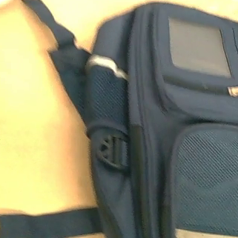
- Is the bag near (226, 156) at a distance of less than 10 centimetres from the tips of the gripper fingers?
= No
